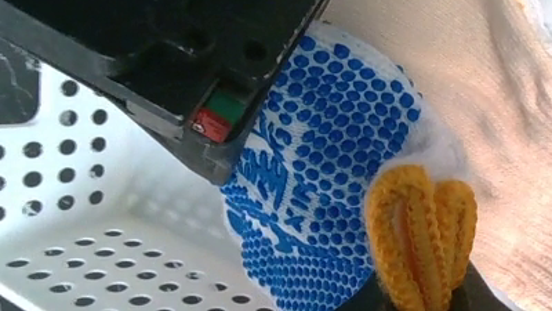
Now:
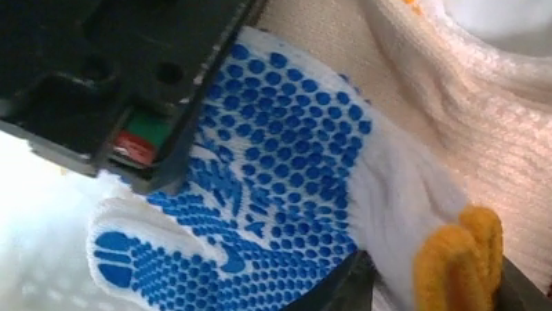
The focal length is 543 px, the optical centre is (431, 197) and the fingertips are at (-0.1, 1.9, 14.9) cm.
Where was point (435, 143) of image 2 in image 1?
[521, 131]
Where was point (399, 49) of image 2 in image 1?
[512, 47]
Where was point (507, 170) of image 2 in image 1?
out of view
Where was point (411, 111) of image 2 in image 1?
[507, 101]
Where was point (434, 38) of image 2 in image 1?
[537, 46]
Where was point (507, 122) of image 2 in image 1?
out of view
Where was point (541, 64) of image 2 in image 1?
out of view
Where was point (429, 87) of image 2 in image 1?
[529, 83]
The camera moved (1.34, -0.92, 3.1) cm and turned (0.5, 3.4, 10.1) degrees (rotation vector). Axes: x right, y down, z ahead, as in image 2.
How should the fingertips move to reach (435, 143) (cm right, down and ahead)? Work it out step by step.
Match in image 1: (521, 131)
Lens distortion: small
Without the rotation = (521, 131) rotated by (-0.5, -3.4, -10.1) degrees = (476, 124)
Parallax in x = 476 - 435 = 41 px
Pixels from centre = 476 - 431 = 45 px
Depth = (focal length × move right - pixels from centre × move ahead) / parallax = (543 × 1.34 - 45 × 3.1) / 41 = (727.62 - 139.5) / 41 = 588.12 / 41 = 14.3 cm
Right of the camera = (x - centre x) × depth / focal length = (435 - 431) × 14.3 / 543 = 0.1 cm
Down from the camera = (y - centre y) × depth / focal length = (143 - 197) × 14.3 / 543 = -1.4 cm
From the fingertips = (right, down, depth) - fingertips = (0.1, -1.4, 14.3) - (-0.1, 1.9, 14.9) = (0.2, -3.3, -0.6) cm
Between the fingers? no
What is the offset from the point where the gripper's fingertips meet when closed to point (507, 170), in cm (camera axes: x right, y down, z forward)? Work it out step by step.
Match in image 1: out of view, so can't triangulate
Depth by eye ≈ 14.5 cm
Right of the camera = (x - centre x) × depth / focal length = (507 - 431) × 14.5 / 543 = 2.0 cm
Down from the camera = (y - centre y) × depth / focal length = (170 - 197) × 14.5 / 543 = -0.7 cm
From the fingertips = (right, down, depth) - fingertips = (2.0, -0.7, 14.5) - (-0.1, 1.9, 14.9) = (2.1, -2.6, -0.4) cm
Between the fingers? no
